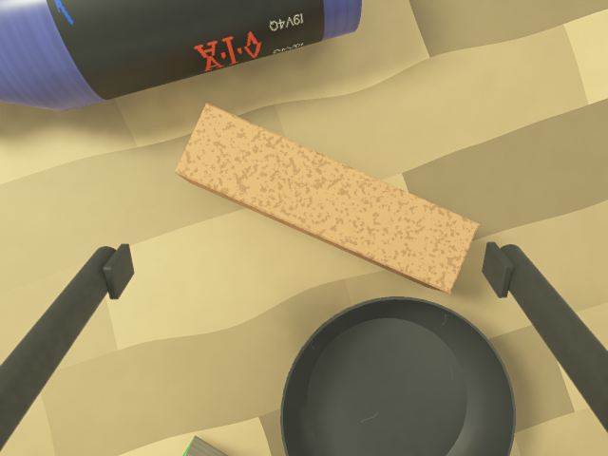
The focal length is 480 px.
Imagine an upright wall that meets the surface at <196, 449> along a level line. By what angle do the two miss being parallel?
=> Approximately 0°.
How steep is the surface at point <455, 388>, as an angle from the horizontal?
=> Approximately 0°.
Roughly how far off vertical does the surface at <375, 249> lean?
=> Approximately 90°.
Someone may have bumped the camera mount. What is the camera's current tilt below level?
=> Approximately 87°.
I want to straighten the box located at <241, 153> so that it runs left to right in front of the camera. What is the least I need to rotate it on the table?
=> Approximately 24°.
